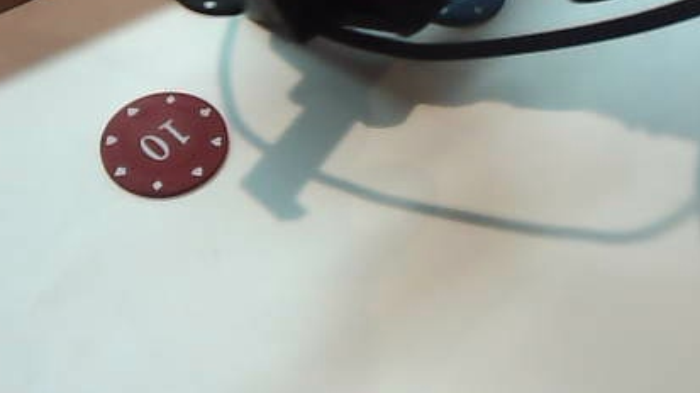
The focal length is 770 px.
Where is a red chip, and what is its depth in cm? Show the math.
Position in the image: (161, 143)
Opposite edges: (100, 144), (227, 144)
Size in the image = 227 - 100 = 127 px
Real size ≈ 3.9 cm
Depth = focal length * real size / size in the image = 770 * 3.9 / 127 = 23.6 cm
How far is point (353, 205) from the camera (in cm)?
23.0
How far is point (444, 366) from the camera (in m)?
0.204
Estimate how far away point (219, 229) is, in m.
0.223
